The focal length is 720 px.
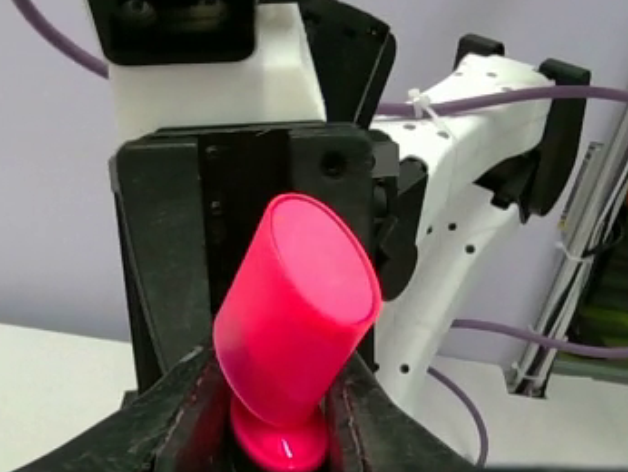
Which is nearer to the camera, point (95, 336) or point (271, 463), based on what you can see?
point (271, 463)

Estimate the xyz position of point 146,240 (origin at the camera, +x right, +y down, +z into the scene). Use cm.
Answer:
(-4.2, 0.1, 17.7)

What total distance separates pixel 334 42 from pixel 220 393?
0.169m

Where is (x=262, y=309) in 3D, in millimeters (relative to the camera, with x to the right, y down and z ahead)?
(-8, 12, 111)

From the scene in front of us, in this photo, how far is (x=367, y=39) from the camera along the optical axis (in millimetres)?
265

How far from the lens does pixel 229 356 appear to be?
11.8 cm

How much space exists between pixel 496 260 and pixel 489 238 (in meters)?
0.291

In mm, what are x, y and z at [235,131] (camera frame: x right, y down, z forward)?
(-21, -27, 190)

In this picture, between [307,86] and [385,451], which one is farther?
[307,86]

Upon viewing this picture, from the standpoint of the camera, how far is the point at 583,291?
2.624 ft

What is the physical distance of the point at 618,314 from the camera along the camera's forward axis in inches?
110.07

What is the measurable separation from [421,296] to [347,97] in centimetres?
28.3

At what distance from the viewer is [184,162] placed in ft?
0.593

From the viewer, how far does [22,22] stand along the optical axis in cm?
68.7

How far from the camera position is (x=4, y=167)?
749 millimetres

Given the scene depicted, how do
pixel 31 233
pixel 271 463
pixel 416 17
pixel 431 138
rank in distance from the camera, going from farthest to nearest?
pixel 31 233 > pixel 416 17 > pixel 431 138 > pixel 271 463

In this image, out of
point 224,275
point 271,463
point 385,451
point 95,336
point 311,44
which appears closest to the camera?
point 385,451

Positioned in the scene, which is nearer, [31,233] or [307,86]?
[307,86]

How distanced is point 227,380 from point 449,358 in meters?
0.775

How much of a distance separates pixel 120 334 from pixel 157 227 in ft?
2.280

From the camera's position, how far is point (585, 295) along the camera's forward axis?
0.866 metres

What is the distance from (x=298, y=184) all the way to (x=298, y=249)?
78mm

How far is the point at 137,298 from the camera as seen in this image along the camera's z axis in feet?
0.599
